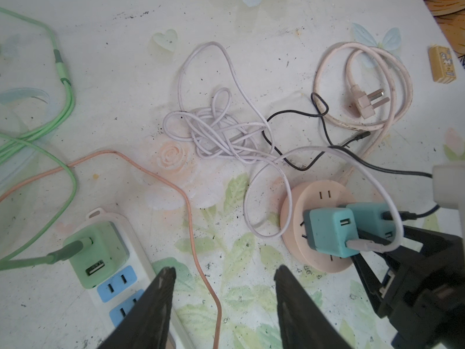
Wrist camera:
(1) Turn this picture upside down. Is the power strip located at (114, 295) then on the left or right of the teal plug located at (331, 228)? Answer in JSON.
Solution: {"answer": "right"}
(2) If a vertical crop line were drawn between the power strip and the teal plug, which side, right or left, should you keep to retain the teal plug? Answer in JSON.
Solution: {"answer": "right"}
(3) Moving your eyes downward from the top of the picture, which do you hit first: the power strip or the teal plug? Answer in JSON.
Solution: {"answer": "the teal plug"}
